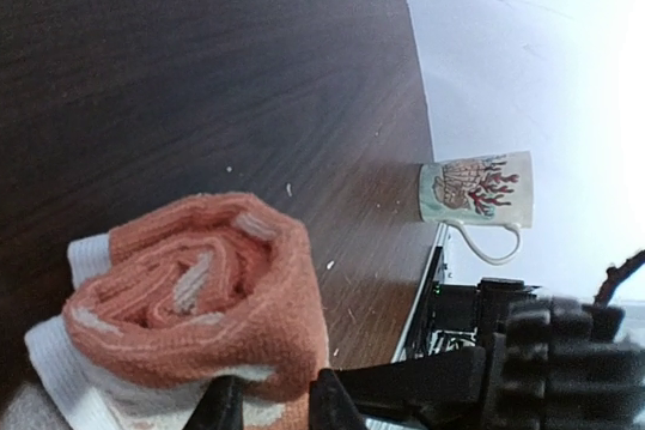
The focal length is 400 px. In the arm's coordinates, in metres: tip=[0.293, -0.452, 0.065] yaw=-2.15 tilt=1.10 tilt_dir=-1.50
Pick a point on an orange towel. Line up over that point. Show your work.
Orange towel: at (207, 294)
Going straight down, the gripper lands at: (276, 386)
Gap right in the image ≈ -0.021 m
Gap up in the image ≈ 0.026 m
Image right, in the arm's axes = (cos(yaw), sin(yaw)) = (cos(-2.15), sin(-2.15)) = (-0.547, -0.837)
Image up, in the arm's axes = (-sin(yaw), cos(yaw)) = (0.837, -0.547)
Move = gap right × image right + gap up × image up = -0.021 × (-0.547, -0.837) + 0.026 × (0.837, -0.547) = (0.033, 0.003) m
New position = tip + move = (0.293, -0.452) + (0.033, 0.003) = (0.326, -0.449) m
Distance to move = √(0.033² + 0.003²) = 0.033 m
Lined up before moving (within 0.02 m)? 0.033 ≥ 0.02, so no
